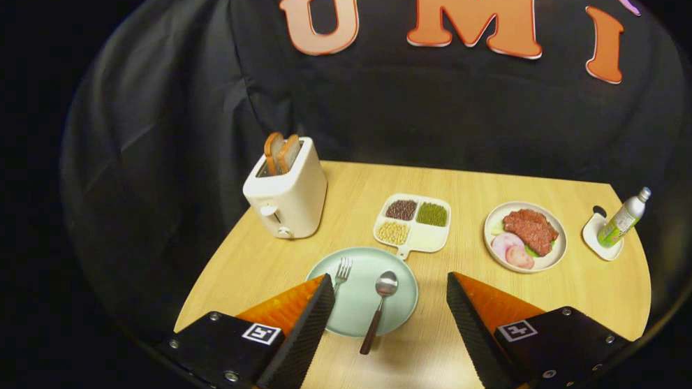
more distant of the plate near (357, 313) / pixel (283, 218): pixel (283, 218)
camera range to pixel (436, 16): 0.359 m
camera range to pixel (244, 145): 0.908 m
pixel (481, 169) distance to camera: 0.657 m
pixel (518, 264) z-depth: 0.332 m
